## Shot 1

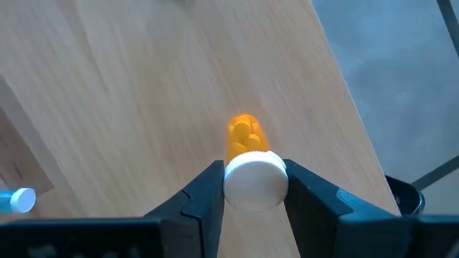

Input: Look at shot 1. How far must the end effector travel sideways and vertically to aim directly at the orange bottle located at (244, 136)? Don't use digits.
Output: Left five millimetres, up eleven millimetres
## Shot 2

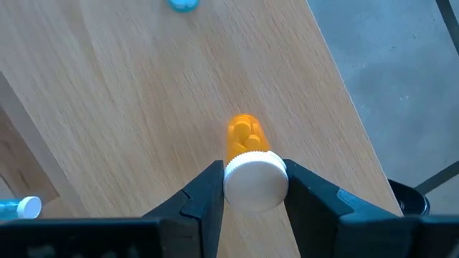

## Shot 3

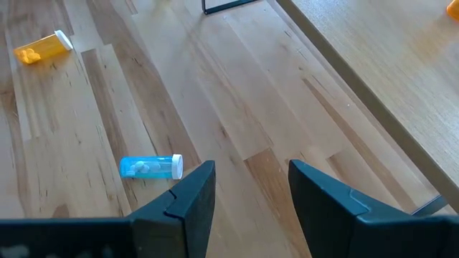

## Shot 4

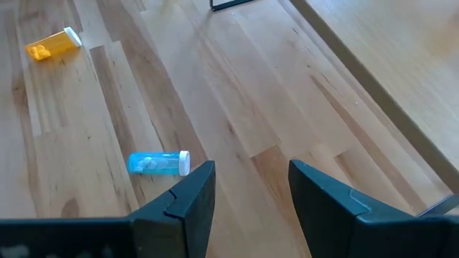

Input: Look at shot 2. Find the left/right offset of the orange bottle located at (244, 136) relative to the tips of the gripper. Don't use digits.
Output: Left five millimetres
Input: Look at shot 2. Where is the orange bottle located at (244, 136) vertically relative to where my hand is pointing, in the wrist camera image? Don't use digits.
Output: Up five millimetres
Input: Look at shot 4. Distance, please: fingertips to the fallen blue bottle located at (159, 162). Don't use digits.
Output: One hundred sixty-seven millimetres
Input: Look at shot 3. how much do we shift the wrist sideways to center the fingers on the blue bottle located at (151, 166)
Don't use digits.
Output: Left ninety-nine millimetres
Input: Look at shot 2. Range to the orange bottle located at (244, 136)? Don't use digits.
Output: One hundred thirty-three millimetres
